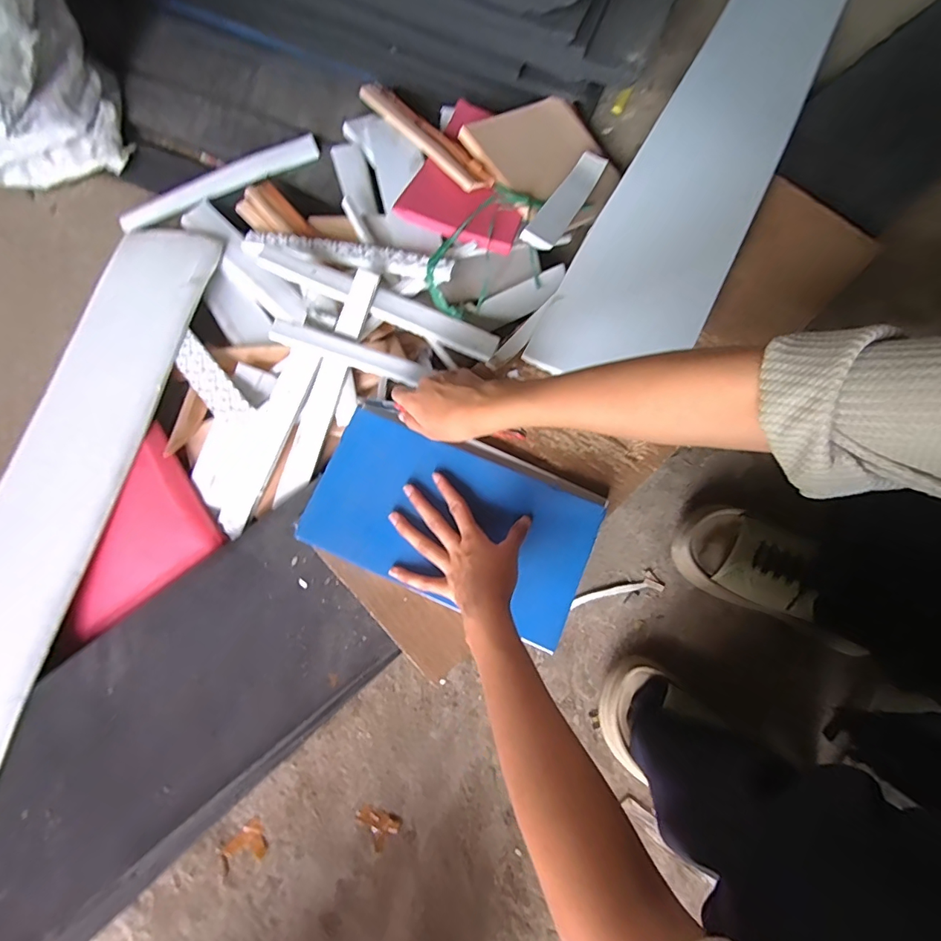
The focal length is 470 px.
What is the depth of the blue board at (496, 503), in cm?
48.3
